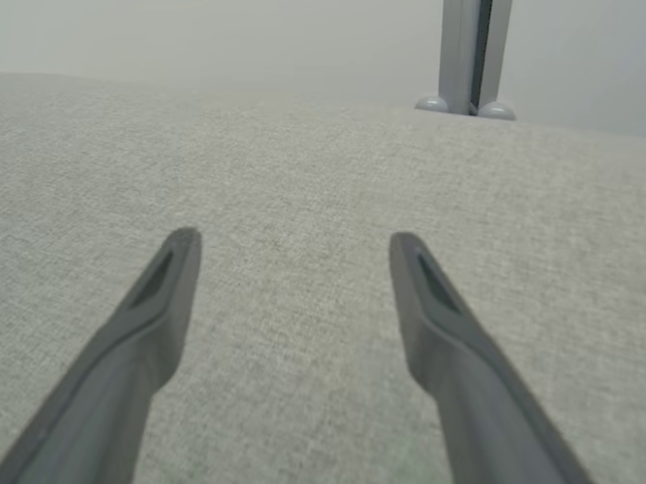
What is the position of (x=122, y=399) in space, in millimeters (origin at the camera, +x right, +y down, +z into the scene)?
(-29, 23, 69)

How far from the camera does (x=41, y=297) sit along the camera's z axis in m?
0.171

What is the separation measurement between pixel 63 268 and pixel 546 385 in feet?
0.559

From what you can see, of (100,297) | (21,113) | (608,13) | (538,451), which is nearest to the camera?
(538,451)

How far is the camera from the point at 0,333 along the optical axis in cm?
15.7

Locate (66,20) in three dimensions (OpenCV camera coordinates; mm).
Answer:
(-408, -354, 723)

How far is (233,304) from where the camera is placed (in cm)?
16.0

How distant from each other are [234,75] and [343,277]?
0.558m

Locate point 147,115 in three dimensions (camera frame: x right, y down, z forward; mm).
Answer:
(-111, -80, 295)

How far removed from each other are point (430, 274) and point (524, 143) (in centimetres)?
17.6

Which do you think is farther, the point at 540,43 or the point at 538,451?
the point at 540,43

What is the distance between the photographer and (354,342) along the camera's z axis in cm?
14.4

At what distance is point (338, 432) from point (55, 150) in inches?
9.24

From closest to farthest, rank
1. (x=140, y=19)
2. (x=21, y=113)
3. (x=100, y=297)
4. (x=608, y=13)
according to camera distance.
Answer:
1. (x=100, y=297)
2. (x=21, y=113)
3. (x=608, y=13)
4. (x=140, y=19)

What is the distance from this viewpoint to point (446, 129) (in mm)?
260

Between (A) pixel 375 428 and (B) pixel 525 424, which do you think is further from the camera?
(A) pixel 375 428

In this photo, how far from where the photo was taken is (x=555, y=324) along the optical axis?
145 mm

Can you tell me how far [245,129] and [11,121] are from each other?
17.4cm

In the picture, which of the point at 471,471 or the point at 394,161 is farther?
the point at 394,161

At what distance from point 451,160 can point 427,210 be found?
47 millimetres

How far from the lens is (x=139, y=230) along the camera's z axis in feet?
0.647

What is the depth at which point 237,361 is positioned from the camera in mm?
142

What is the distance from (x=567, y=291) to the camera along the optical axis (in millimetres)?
156
